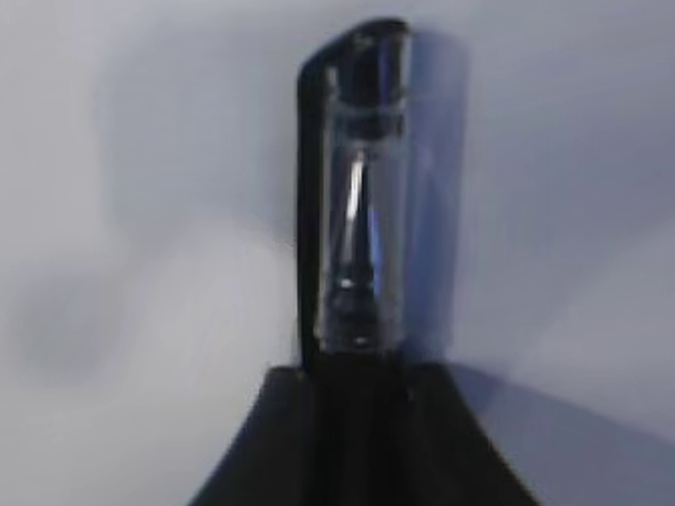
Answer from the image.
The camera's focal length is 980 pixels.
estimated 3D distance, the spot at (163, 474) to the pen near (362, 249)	1.9 inches
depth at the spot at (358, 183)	4.3 inches
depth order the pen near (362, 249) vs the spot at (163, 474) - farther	the spot at (163, 474)
